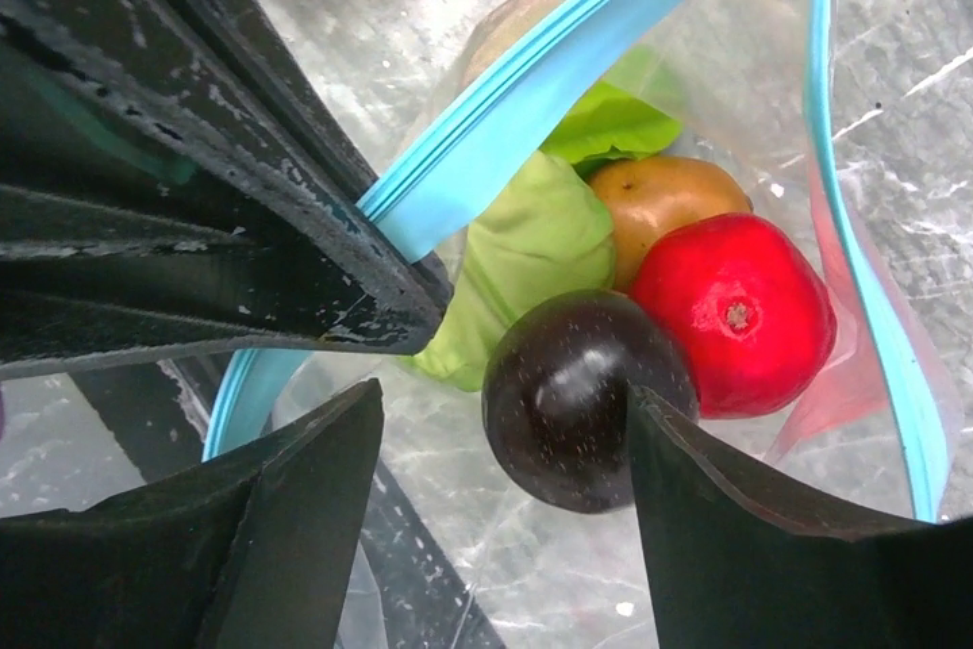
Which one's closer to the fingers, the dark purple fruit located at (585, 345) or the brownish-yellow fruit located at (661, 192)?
the dark purple fruit
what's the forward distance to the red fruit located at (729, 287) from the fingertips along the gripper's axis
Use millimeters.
46 mm
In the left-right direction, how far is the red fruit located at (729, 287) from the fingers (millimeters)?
right 71 mm
